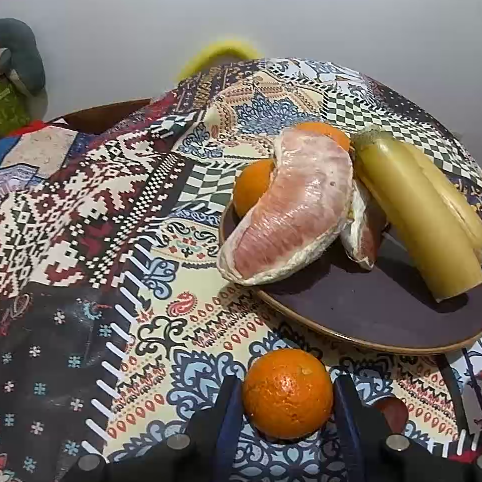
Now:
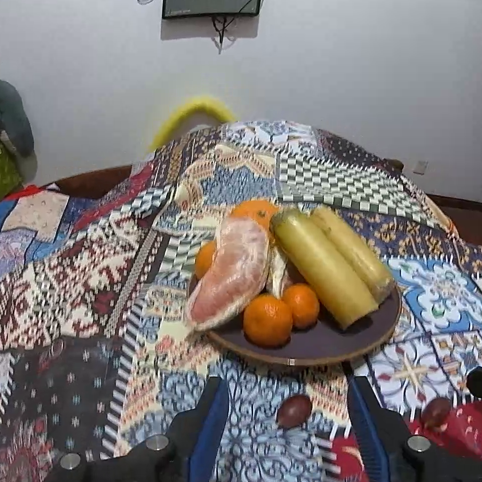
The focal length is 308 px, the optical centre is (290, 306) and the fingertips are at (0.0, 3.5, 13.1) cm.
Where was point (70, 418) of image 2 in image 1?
[29, 422]
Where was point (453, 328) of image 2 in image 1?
out of view
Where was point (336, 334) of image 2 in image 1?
[431, 311]
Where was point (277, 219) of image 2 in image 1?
[363, 140]
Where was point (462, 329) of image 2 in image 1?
out of view
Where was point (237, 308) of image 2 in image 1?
[308, 254]
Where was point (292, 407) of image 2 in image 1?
[389, 414]
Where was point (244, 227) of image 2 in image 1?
[317, 143]
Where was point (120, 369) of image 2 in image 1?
[109, 341]
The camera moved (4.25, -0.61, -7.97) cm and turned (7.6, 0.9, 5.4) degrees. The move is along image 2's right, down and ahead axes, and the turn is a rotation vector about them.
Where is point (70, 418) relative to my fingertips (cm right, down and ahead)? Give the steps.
Same point in image 1: (29, 422)
Lens distortion: large, but it mostly cancels out here
Corrected for the turn = (29, 422) rotated by (-7.6, -0.9, -5.4) degrees = (17, 501)
Disparity in y = 501 − 418 = 83 px
Pixels from centre = 501 − 306 = 195 px
Depth = (focal length × move down − pixels from centre × move ahead) / disparity = (308 × (-0.61) − 195 × (-7.97)) / 83 = (-187.88 − (-1554.15)) / 83 = 1366.27 / 83 = 16.5 cm
Right of the camera ≈ -15.5 cm
Down from the camera ≈ 7.9 cm
Offset = (right, down, depth) − fingertips = (-15.5, 7.9, 16.5) − (0.0, 3.5, 13.1) = (-15.5, 4.4, 3.4) cm
Between the fingers? no
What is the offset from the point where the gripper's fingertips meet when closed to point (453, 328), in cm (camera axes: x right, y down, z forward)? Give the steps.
Same point in image 1: out of view, so can't triangulate
Estimated depth ≈ 26.9 cm
Right of the camera ≈ 15.9 cm
Down from the camera ≈ 2.1 cm
Offset = (right, down, depth) − fingertips = (15.9, 2.1, 26.9) − (0.0, 3.5, 13.1) = (15.9, -1.4, 13.8) cm
Between the fingers? no
